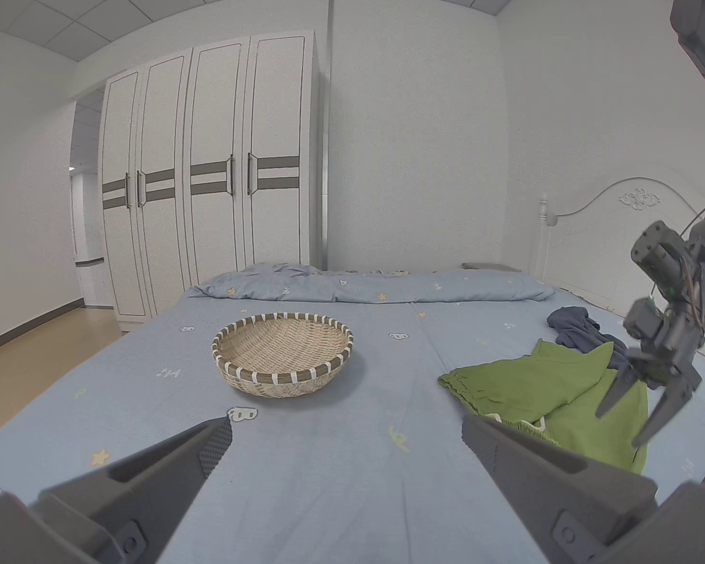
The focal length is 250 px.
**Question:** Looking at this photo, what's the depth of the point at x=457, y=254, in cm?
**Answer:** 201.9 centimeters

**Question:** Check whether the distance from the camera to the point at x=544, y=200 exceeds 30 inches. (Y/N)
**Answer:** Y

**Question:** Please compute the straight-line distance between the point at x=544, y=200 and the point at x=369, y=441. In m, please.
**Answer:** 1.840 meters

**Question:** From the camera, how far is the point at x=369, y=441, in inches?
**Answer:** 12.2 inches

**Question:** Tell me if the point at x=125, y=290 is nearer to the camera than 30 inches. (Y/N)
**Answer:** N

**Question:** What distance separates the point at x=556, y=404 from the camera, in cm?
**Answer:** 31.3 centimeters

